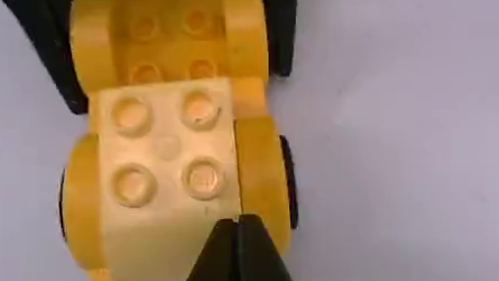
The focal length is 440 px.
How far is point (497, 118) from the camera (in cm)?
14.4
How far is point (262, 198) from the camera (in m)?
0.10
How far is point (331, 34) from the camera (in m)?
0.16
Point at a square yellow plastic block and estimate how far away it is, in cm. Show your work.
Pixel: (166, 134)
Edges: (101, 190), (236, 179)
Apparent size = sqrt((236 - 101)**2 + (190 - 179)**2) = 135 px
Physical size ~ 3.2 cm
Depth = focal length * physical size / apparent size = 440 * 3.2 / 135 = 10.4 cm
